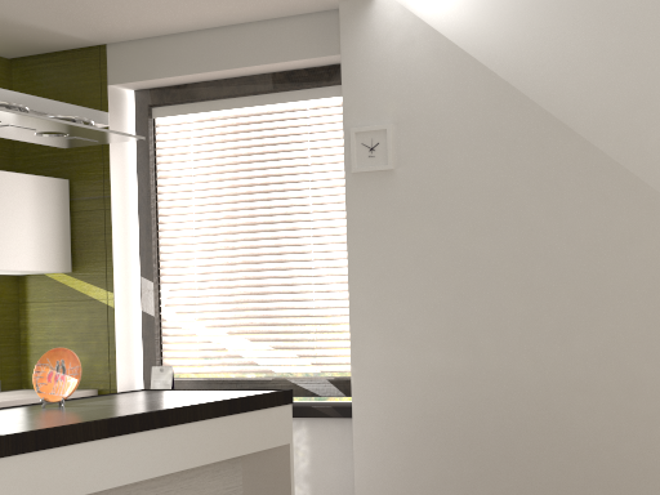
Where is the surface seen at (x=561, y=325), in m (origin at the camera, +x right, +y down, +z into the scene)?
(0.87, 0.29, 4.23)

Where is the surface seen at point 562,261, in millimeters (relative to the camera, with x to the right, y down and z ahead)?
(869, 50, 4231)

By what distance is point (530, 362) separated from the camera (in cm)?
427

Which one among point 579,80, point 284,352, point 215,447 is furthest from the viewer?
point 284,352

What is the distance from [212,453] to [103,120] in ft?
3.68

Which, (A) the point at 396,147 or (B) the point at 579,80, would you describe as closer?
(B) the point at 579,80

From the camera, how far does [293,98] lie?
511 centimetres

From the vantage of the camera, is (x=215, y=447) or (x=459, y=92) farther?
(x=459, y=92)

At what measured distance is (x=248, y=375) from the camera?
46.7 feet

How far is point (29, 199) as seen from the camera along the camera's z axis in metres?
5.17

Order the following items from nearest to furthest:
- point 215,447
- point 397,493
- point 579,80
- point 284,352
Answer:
point 215,447, point 579,80, point 397,493, point 284,352

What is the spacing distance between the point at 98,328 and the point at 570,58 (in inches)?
97.8

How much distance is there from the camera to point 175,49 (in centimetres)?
519

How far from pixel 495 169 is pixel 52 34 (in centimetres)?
210

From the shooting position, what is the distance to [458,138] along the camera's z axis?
175 inches

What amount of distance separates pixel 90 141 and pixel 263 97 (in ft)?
5.10

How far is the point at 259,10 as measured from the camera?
4815mm

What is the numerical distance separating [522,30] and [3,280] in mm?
2710

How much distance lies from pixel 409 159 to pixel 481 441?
114cm

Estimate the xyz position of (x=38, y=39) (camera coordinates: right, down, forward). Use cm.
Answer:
(-130, -93, 523)

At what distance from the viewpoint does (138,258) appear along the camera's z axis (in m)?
5.48

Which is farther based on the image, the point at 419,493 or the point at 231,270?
the point at 231,270

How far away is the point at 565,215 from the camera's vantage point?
13.9 feet
